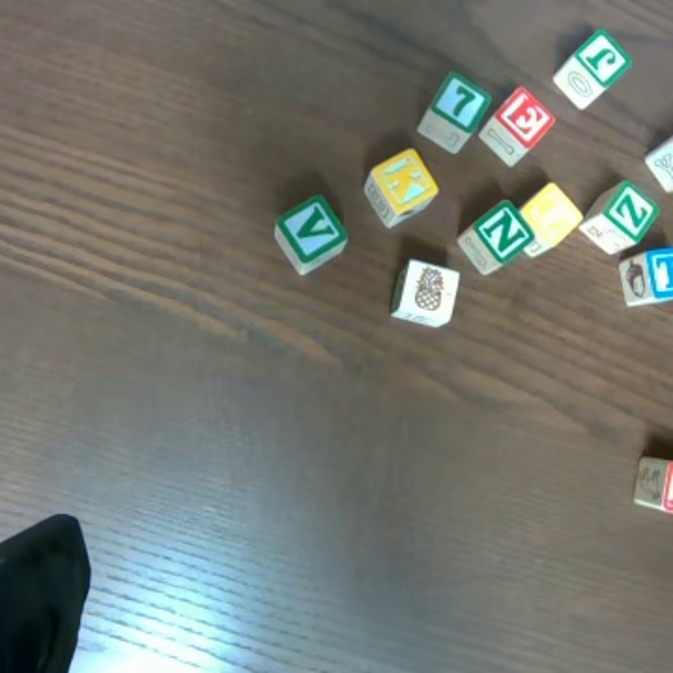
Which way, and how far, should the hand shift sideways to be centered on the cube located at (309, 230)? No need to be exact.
left by 4 centimetres
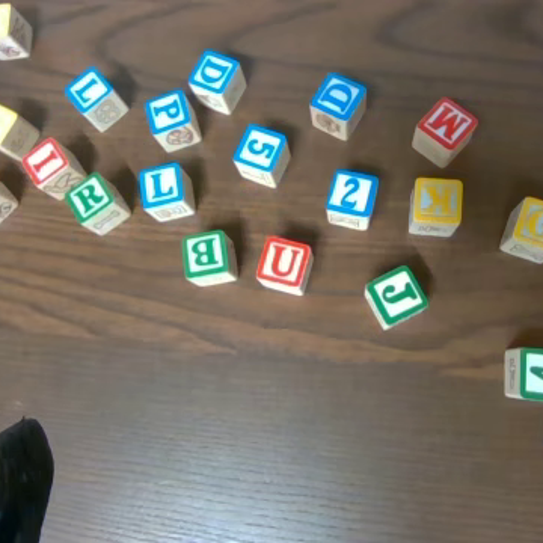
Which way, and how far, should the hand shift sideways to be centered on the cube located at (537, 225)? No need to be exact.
right by 16 centimetres
